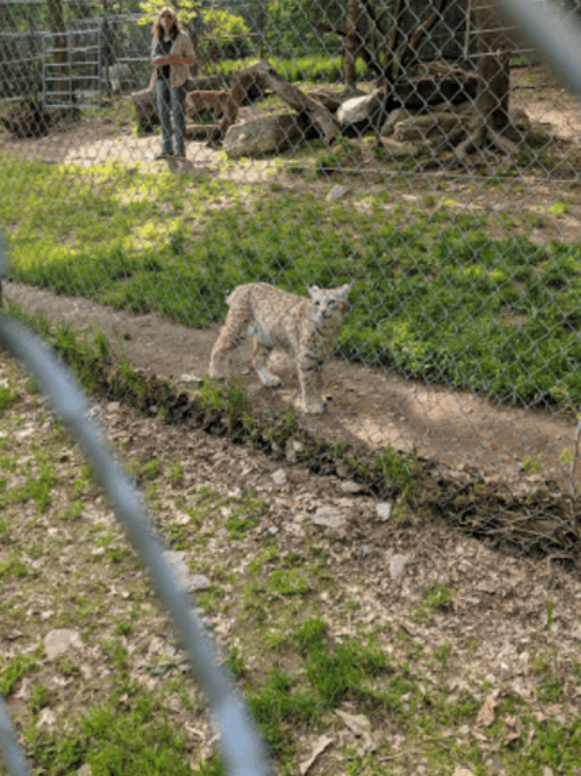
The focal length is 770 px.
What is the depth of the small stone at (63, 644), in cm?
334.7
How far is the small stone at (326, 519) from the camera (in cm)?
404.9
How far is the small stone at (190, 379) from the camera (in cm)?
548.8
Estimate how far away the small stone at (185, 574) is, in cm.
366.4
